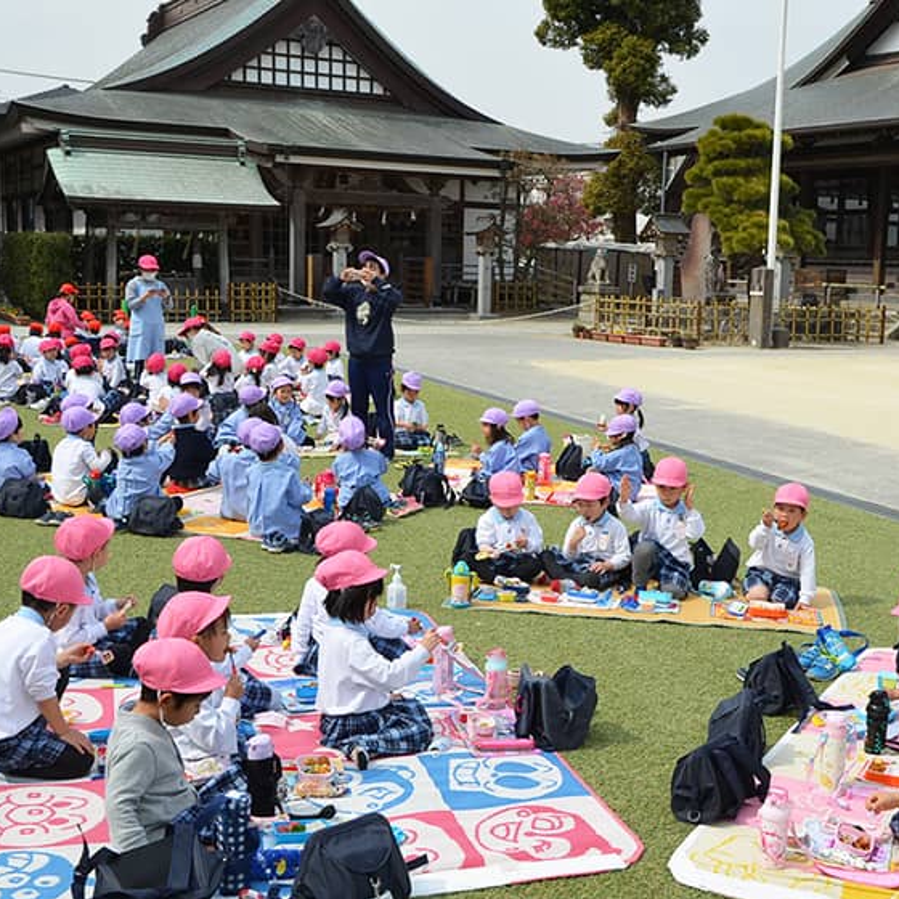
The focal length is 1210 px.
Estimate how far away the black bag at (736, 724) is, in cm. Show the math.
Edge pixels: (751, 690), (752, 755)
Physical span ≈ 28.3 cm
Span in pixels = √((752 − 751)² + (755 − 690)²) = 65 px
Depth = focal length × physical span ÷ span in pixels = 1210 × 28.3 ÷ 65 = 526.8 cm
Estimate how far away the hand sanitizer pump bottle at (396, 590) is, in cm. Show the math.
Edge pixels: (396, 564), (396, 609)
Physical span ≈ 27.6 cm
Span in pixels = 609 − 564 = 45 px
Depth = focal length × physical span ÷ span in pixels = 1210 × 27.6 ÷ 45 = 742.1 cm
